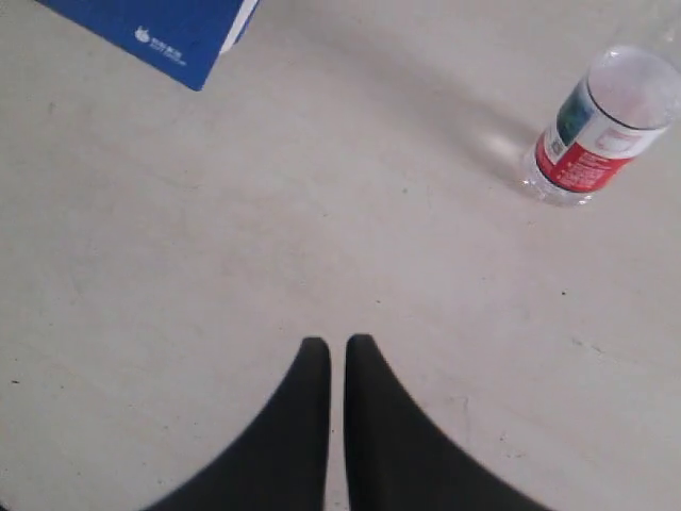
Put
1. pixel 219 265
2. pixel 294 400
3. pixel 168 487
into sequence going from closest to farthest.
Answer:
pixel 294 400, pixel 168 487, pixel 219 265

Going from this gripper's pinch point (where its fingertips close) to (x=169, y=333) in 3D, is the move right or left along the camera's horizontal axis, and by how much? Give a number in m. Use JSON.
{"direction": "left", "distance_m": 0.126}

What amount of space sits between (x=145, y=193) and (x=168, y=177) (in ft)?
0.076

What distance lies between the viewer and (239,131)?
463 millimetres

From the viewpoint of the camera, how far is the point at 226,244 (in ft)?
1.383

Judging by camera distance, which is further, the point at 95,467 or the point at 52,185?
the point at 52,185

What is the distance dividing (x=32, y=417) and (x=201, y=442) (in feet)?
0.394

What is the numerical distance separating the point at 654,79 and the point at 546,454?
0.827ft

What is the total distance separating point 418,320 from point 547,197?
14.7 centimetres

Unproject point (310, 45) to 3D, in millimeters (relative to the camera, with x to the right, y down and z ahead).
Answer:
(-27, -179, 501)

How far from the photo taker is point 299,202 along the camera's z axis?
1.434 feet

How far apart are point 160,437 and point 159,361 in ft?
0.170

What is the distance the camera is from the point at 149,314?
0.399 metres

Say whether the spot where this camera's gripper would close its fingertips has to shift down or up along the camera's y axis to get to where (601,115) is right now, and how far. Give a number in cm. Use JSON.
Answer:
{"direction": "up", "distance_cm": 10.5}

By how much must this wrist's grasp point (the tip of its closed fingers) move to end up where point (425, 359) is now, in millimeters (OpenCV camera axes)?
(64, 61, 269)

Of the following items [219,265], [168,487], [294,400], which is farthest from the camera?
[219,265]

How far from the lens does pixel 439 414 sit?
0.375 m

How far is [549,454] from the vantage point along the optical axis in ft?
1.203

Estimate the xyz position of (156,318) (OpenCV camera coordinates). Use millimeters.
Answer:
(-137, 64, 398)

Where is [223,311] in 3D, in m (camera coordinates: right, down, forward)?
(-0.088, 0.059, 0.401)

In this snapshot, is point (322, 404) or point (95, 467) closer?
point (322, 404)

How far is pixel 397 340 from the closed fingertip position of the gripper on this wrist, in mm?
282

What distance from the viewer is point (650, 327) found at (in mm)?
402

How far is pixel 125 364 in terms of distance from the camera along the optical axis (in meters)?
0.385

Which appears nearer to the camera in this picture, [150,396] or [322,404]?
[322,404]

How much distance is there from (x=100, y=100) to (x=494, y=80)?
14.09 inches

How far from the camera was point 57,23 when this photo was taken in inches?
19.87
